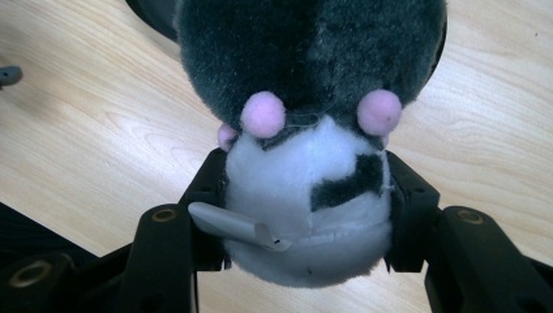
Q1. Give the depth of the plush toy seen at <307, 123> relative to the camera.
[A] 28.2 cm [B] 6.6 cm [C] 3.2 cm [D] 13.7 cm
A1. [B] 6.6 cm

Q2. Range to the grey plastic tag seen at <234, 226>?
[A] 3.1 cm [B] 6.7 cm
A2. [B] 6.7 cm

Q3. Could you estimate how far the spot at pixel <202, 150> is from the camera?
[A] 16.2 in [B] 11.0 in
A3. [B] 11.0 in

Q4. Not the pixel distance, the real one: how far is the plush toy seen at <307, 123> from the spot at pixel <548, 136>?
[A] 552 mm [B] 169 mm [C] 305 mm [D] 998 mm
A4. [C] 305 mm

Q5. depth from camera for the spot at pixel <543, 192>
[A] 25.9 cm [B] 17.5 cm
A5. [A] 25.9 cm

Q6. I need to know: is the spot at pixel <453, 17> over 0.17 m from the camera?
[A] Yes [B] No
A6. [A] Yes

